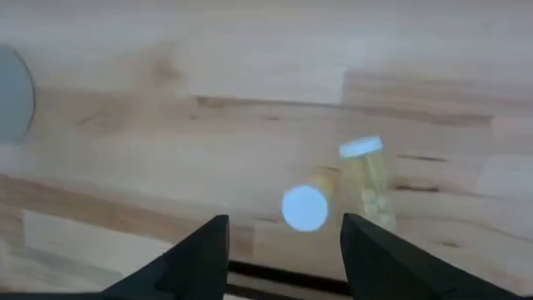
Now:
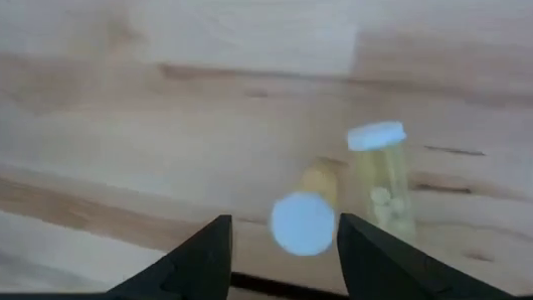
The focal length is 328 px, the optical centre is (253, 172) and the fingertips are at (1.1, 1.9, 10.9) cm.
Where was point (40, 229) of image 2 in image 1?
[91, 233]
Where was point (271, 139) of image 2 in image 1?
[280, 153]
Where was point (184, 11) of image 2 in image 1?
[216, 56]
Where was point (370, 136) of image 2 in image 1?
[356, 146]
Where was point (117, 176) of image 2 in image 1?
[160, 186]
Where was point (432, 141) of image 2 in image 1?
[405, 151]
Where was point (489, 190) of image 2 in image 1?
[452, 189]
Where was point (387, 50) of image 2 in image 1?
[368, 84]
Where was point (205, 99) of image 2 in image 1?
[231, 122]
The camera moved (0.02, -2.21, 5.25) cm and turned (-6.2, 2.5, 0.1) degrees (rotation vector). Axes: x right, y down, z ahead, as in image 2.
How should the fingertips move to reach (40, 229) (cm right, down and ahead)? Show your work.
In image 1: (91, 233)
Lens distortion: small
With the camera's turn undone = (91, 233) rotated by (6.2, -2.5, -0.1) degrees = (75, 198)
Disparity in x = 75 − 40 = 35 px
Pixels from centre = 75 − 253 = -178 px
Depth = (focal length × move right − pixels from centre × move ahead) / disparity = (328 × 0.02 − (-178) × 5.25) / 35 = (6.56 − (-934.5)) / 35 = 941.06 / 35 = 26.9 cm
Right of the camera ≈ -17.7 cm
Down from the camera ≈ 4.7 cm
From the fingertips = (right, down, depth) − fingertips = (-17.7, 4.7, 26.9) − (1.1, 1.9, 10.9) = (-18.8, 2.8, 16.0) cm
Is that point where the fingertips would close? no
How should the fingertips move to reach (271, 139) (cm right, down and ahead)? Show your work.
In image 1: (280, 153)
Lens distortion: small
With the camera's turn undone = (280, 153) rotated by (6.2, -2.5, -0.1) degrees = (266, 117)
Disparity in y = 117 − 139 = -22 px
Pixels from centre = 117 − 172 = -55 px
Depth = (focal length × move down − pixels from centre × move ahead) / disparity = (328 × (-2.21) − (-55) × 5.25) / (-22) = (-724.88 − (-288.75)) / (-22) = -436.13 / (-22) = 19.8 cm
Right of the camera = (x − centre x) × depth / focal length = (271 − 253) × 19.8 / 328 = 1.1 cm
Down from the camera = (y − centre y) × depth / focal length = (139 − 172) × 19.8 / 328 = -2.0 cm
From the fingertips = (right, down, depth) − fingertips = (1.1, -2.0, 19.8) − (1.1, 1.9, 10.9) = (0.0, -3.9, 8.9) cm
Is that point where the fingertips would close? no
